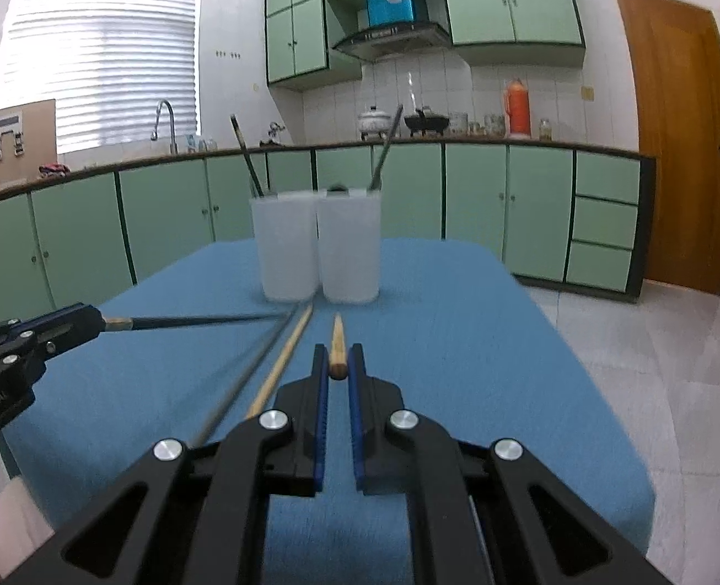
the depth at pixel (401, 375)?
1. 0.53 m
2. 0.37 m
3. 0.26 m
3. 0.26 m

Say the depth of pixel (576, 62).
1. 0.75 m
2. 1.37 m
2. 1.37 m

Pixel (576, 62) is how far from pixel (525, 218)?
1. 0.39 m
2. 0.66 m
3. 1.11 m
3. 1.11 m

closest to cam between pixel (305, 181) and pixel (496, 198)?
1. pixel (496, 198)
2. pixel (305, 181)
1. pixel (496, 198)

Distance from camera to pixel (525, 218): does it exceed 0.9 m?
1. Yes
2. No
1. Yes

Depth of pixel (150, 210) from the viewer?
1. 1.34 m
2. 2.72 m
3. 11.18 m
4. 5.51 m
1. 1.34 m

